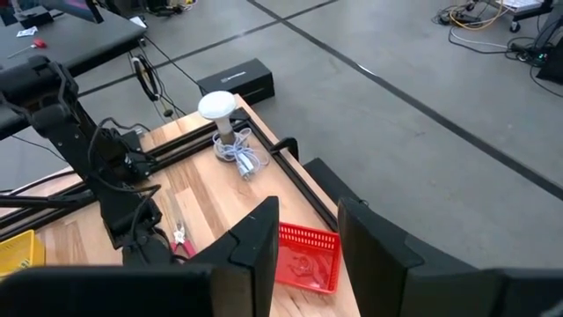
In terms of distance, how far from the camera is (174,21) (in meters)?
3.490

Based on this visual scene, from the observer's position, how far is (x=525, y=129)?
1896 millimetres

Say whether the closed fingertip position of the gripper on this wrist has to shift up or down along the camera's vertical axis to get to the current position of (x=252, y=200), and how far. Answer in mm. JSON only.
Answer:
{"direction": "down", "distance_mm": 82}

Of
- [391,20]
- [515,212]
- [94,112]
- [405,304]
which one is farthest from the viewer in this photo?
[391,20]

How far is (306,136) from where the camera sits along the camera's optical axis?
2046 mm

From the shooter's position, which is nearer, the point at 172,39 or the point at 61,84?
the point at 61,84

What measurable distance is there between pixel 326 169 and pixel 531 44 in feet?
8.663

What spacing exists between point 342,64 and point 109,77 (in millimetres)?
2264

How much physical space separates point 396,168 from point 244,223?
6.142ft

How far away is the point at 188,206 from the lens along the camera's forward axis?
70.7 cm

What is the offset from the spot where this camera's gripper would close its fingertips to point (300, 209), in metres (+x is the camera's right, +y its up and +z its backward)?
(0.034, -0.098, -0.559)

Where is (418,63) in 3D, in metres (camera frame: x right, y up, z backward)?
(1.208, 0.842, -2.502)

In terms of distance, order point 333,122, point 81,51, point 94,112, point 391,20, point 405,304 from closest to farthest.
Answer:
1. point 405,304
2. point 81,51
3. point 333,122
4. point 94,112
5. point 391,20

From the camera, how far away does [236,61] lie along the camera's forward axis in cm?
277.3

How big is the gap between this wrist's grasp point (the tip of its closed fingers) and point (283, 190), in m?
0.602

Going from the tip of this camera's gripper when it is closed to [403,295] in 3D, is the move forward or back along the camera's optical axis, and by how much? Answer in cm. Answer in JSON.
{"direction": "back", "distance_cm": 5.1}

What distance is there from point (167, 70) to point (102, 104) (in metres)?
0.666

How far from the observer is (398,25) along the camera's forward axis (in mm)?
2982

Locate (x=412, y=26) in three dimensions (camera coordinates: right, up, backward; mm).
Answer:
(1355, 1372, -2935)

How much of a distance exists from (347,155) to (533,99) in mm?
1478

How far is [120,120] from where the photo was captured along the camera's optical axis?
7.699 feet

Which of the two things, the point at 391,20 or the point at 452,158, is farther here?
the point at 391,20

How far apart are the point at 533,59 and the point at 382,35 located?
4.138ft

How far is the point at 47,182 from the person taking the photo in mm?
795

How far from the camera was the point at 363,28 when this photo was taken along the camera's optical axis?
9.794 feet

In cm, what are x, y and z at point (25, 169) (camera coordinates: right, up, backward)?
(-187.3, -7.5, -206.0)

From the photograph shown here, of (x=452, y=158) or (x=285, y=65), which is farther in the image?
(x=285, y=65)
